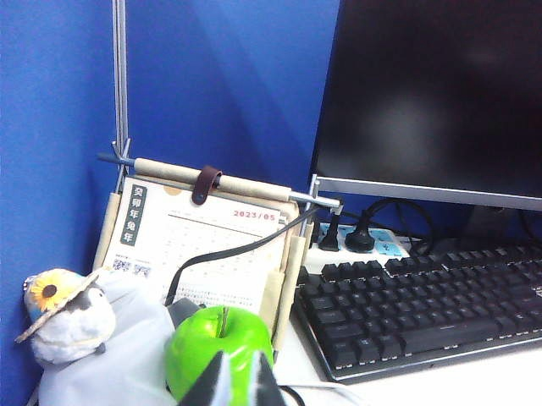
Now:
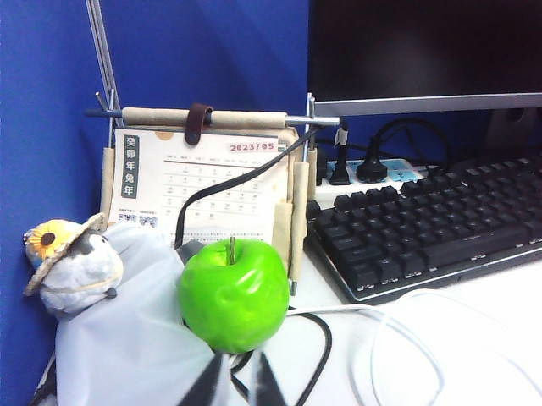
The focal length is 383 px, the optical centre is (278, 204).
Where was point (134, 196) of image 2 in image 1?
[132, 244]
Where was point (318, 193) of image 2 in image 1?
[307, 257]
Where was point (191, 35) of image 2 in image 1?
[208, 90]
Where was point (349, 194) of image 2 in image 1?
[337, 264]
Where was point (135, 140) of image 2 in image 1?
[143, 191]
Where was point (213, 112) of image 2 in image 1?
[223, 177]
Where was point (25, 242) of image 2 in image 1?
[25, 288]
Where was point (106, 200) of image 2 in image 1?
[104, 243]
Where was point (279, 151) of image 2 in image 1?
[280, 224]
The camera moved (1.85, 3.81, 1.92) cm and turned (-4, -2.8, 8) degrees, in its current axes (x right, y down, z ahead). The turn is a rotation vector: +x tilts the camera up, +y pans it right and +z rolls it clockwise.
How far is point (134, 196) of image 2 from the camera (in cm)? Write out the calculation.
Match in image 1: (132, 244)
Lens distortion: small
Corrected for the turn = (132, 244) rotated by (4, 2.8, -8) degrees = (159, 235)
Disparity in y = 235 - 196 = 39 px
Pixels from centre = 235 - 204 = 31 px
Depth = (focal length * move down - pixels from centre * move ahead) / disparity = (383 * 3.81 - 31 * 1.92) / 39 = (1459.23 - 59.52) / 39 = 1399.71 / 39 = 35.9 cm
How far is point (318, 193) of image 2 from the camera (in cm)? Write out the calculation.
Match in image 1: (307, 257)
Lens distortion: small
Corrected for the turn = (307, 257) rotated by (4, 2.8, -8) degrees = (331, 224)
Disparity in y = 224 - 193 = 31 px
Pixels from centre = 224 - 204 = 20 px
Depth = (focal length * move down - pixels from centre * move ahead) / disparity = (383 * 3.81 - 20 * 1.92) / 31 = (1459.23 - 38.4) / 31 = 1420.83 / 31 = 45.8 cm
